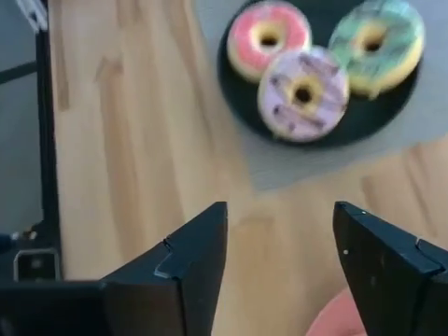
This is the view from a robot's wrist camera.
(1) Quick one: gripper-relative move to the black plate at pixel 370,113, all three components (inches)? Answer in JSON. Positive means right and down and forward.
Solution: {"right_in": 3.8, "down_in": -0.1, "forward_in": 7.8}
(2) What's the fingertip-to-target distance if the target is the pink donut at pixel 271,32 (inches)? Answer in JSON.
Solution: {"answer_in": 9.6}
